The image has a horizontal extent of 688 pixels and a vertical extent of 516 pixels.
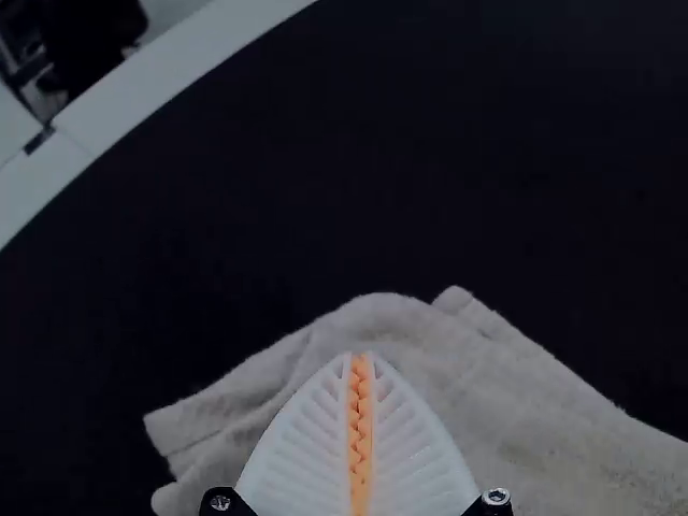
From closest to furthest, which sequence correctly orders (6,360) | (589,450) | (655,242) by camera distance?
(589,450) < (655,242) < (6,360)

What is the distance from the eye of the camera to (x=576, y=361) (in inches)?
8.45

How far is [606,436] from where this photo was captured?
18.2 centimetres

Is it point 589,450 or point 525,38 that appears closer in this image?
point 589,450

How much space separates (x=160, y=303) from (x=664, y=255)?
260 mm

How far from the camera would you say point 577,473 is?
0.181m

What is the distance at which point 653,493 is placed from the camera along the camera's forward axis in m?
0.166

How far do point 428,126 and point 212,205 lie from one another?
14.0 centimetres

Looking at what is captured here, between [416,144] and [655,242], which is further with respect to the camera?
[416,144]

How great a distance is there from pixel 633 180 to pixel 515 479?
17.4 centimetres

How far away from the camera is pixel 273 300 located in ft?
0.938

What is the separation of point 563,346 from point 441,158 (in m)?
0.138

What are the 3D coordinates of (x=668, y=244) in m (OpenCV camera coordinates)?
(0.148, -0.012, 0.241)

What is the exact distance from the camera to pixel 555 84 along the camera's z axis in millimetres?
339

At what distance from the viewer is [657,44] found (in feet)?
1.125

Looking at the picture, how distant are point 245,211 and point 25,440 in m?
0.191

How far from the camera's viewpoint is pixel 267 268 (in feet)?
0.991

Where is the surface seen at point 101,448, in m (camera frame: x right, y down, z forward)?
(-0.123, 0.087, 0.254)

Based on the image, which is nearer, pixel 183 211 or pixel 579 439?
pixel 579 439

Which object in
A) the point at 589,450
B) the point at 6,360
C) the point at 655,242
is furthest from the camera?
the point at 6,360

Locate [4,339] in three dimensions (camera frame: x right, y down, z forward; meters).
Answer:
(-0.240, 0.047, 0.340)

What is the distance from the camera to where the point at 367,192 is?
31.7cm
